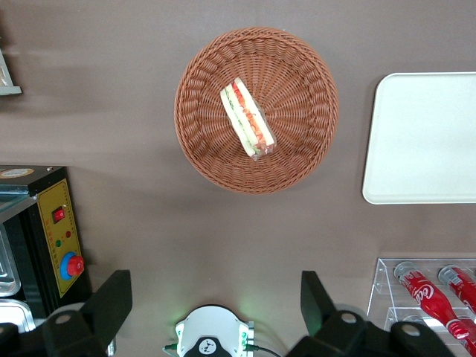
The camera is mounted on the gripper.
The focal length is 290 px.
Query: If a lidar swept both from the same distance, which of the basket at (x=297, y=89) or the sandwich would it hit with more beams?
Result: The basket.
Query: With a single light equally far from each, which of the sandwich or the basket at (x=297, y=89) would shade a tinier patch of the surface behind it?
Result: The sandwich.
